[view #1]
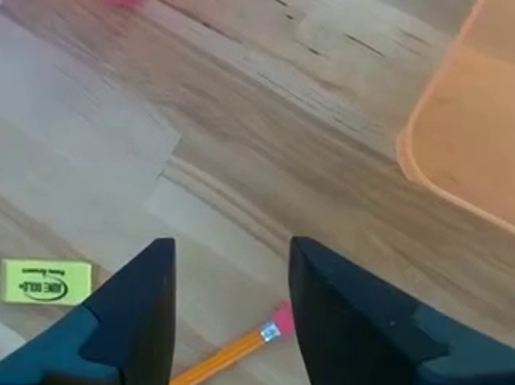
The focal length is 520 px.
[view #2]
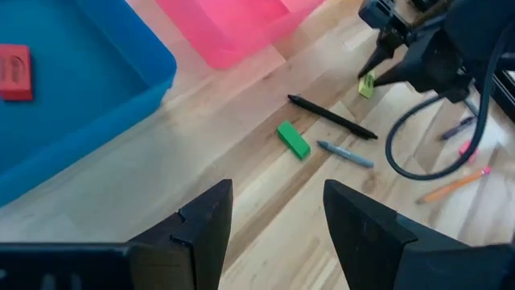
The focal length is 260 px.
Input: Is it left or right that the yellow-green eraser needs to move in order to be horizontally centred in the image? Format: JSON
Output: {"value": "left"}
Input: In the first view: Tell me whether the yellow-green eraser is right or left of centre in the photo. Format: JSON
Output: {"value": "left"}
